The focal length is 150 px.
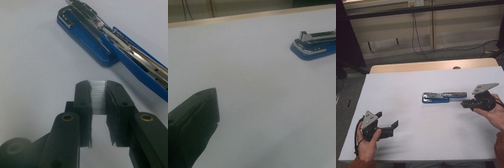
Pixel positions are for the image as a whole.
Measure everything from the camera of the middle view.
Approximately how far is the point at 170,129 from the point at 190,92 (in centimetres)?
15.8

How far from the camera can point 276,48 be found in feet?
0.97

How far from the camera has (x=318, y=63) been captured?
258mm

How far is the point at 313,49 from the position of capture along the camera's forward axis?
264 millimetres

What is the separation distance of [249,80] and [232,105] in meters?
0.05

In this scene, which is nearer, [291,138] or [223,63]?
[291,138]

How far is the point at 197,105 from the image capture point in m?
0.08

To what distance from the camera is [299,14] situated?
0.44 metres

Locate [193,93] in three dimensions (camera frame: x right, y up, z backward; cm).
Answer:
(-7.6, -1.2, -21.2)

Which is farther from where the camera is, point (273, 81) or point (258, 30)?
point (258, 30)

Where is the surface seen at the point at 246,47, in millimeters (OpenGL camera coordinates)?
(-11, 72, -302)

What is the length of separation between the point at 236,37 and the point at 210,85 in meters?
0.15

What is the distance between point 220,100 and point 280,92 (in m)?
0.08

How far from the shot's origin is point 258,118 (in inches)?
7.03

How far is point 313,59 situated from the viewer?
0.873 feet

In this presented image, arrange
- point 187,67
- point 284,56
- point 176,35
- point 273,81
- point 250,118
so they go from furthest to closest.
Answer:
point 176,35 > point 284,56 > point 187,67 > point 273,81 > point 250,118

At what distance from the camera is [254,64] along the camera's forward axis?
259 mm
